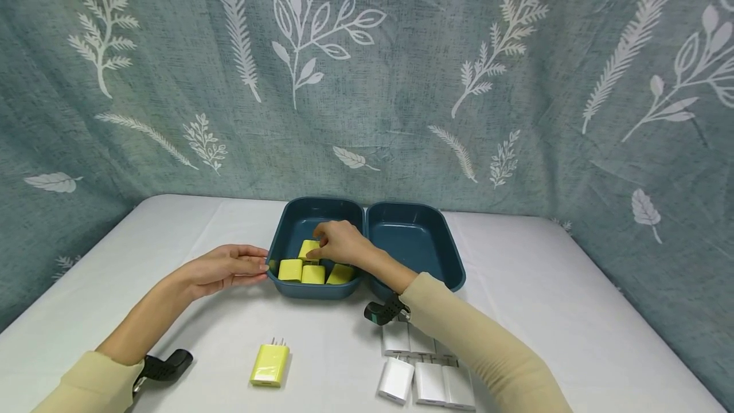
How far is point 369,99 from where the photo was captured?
51.2 centimetres

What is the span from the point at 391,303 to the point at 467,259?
0.27 metres

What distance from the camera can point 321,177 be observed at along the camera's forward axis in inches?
25.08

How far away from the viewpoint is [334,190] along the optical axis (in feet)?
2.15

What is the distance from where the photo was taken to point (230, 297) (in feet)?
1.53

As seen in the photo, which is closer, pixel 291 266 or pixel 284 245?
pixel 291 266

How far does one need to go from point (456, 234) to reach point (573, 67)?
0.39 meters

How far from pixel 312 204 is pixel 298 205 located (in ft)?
0.10

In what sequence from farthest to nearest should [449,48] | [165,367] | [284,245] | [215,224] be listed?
[215,224]
[284,245]
[449,48]
[165,367]

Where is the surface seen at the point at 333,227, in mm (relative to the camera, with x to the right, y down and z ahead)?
(-40, 38, 459)

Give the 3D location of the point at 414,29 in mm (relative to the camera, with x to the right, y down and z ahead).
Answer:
(84, -295, 427)

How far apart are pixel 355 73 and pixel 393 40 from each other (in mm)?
80

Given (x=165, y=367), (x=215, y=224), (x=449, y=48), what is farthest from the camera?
(x=215, y=224)

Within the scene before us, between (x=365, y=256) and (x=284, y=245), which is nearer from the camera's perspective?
(x=365, y=256)

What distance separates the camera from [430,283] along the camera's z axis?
36.4 cm

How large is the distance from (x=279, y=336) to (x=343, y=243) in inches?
6.98

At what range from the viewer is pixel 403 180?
2.048ft

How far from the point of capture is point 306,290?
18.05 inches

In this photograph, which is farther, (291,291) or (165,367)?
(291,291)

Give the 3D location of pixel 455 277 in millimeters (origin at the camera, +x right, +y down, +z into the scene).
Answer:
(165, 134, 479)

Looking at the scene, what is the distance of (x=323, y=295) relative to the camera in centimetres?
46.4

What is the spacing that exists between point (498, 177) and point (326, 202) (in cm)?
38.0

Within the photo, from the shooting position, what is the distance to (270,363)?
373 mm
